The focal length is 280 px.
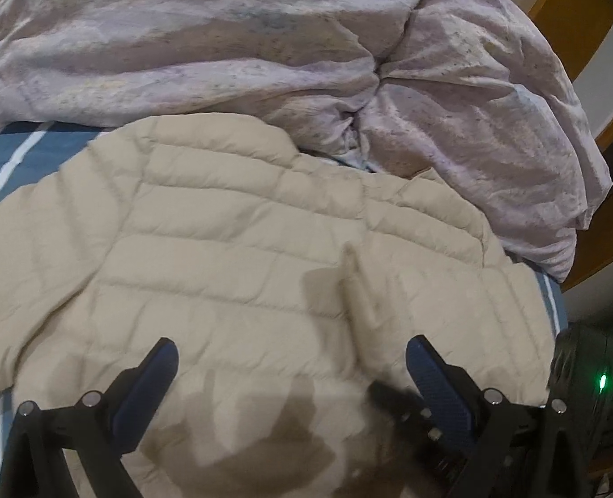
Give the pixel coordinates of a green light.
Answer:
(602, 381)

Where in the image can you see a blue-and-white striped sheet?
[22, 151]

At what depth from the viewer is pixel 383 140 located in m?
0.301

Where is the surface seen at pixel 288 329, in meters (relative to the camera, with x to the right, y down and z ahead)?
(-0.012, 0.054, 0.180)

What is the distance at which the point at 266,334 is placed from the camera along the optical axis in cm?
17.3

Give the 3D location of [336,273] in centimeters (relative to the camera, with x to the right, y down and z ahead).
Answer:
(2.4, 1.9, 21.7)

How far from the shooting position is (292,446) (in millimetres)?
136

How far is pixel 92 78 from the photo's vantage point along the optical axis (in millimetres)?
197

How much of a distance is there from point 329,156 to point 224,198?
0.161 m

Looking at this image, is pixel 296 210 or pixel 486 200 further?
pixel 486 200

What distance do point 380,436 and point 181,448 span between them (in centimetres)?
13.1

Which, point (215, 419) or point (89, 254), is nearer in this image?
point (215, 419)

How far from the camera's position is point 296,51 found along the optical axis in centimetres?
23.1

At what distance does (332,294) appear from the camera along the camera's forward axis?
0.677 feet

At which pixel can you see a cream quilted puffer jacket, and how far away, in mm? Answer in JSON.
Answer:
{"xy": [223, 249], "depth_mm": 192}

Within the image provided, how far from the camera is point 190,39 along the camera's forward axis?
0.199 meters

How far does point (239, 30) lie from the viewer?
0.657 feet

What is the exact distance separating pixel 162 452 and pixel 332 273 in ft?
0.579

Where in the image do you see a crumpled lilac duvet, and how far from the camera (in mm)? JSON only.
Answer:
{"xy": [250, 48], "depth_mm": 222}

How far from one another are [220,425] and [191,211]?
152 millimetres
